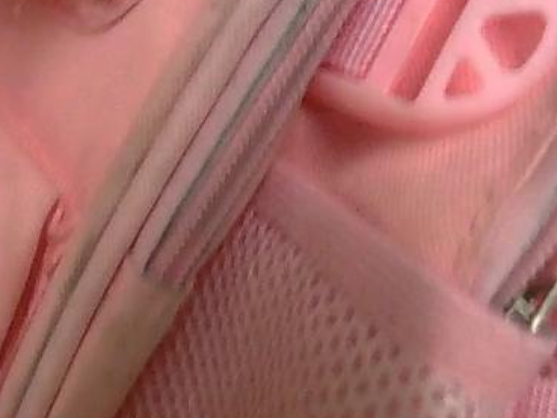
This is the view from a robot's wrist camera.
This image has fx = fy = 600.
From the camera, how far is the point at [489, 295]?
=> around 0.068 meters
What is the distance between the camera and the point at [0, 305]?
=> around 0.105 meters
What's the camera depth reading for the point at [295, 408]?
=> around 0.077 meters
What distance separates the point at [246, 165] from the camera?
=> around 0.082 meters
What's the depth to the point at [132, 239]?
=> around 0.084 meters
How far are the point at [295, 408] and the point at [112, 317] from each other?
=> around 0.030 meters
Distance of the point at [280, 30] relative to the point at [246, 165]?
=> around 0.018 meters
